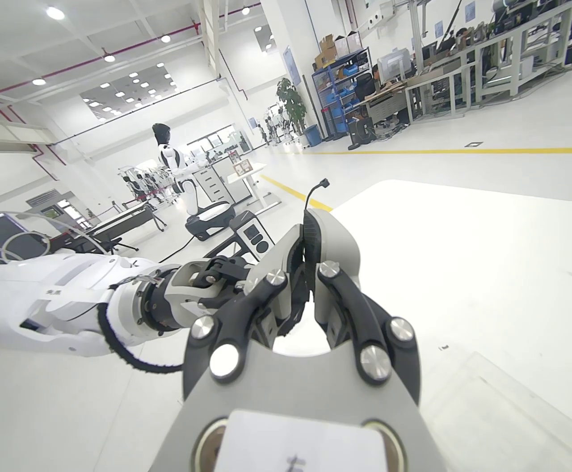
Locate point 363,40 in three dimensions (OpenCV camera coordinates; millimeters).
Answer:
(1322, -3912, 4339)

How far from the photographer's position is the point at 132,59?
4939mm

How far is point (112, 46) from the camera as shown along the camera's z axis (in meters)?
4.597

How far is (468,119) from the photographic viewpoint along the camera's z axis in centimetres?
277.8

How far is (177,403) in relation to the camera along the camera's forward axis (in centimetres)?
103.1

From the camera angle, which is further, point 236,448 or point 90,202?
point 90,202

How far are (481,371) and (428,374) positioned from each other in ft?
0.182

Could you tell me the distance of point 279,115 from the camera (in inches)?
217.72

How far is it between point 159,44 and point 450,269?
24.762 feet

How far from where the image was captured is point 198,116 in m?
5.649

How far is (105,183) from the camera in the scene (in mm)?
5130

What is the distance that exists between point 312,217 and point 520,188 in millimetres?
1997

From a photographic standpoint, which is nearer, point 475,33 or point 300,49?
point 475,33

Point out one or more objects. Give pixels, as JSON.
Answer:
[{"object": "zip tie", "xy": [308, 196]}]

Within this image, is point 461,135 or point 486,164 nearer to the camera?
point 486,164

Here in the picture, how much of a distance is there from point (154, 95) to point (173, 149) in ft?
14.844

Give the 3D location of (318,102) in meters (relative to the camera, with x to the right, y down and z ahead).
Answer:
(0.340, -2.658, 4.448)

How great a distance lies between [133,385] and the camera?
1241 millimetres
